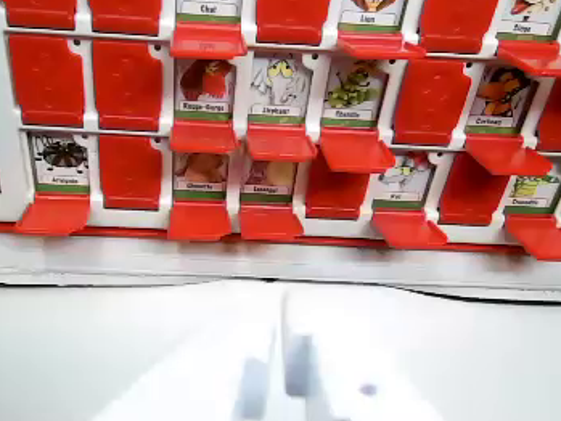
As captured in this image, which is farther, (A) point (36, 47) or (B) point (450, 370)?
(B) point (450, 370)

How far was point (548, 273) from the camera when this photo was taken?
0.309 metres

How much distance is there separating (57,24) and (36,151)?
0.202ft

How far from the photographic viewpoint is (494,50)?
0.246 metres

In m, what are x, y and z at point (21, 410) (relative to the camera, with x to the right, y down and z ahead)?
(-0.127, 0.099, 0.257)

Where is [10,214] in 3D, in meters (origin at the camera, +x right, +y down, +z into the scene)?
(-0.129, 0.002, 0.254)

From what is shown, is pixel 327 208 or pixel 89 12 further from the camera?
pixel 327 208

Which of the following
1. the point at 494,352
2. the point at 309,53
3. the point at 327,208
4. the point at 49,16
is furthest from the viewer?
the point at 494,352

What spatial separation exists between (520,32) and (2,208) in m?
0.239

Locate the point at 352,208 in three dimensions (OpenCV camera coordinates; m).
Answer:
(0.035, -0.001, 0.274)

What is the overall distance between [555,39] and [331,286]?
147 millimetres

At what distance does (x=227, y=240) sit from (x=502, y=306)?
15.4cm

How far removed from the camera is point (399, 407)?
7.2 cm

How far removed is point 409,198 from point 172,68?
132 millimetres

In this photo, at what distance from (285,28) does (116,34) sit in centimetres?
6.7

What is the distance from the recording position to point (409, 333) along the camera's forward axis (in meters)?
0.300

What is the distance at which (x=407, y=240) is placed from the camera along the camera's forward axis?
25.9 cm

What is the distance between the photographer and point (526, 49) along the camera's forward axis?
9.64 inches

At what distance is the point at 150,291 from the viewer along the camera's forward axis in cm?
28.2

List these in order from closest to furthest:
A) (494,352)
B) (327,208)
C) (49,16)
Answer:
(49,16) < (327,208) < (494,352)

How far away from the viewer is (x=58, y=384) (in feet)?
0.862

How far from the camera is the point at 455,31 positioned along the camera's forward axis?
0.239m

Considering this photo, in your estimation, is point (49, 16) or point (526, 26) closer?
point (49, 16)
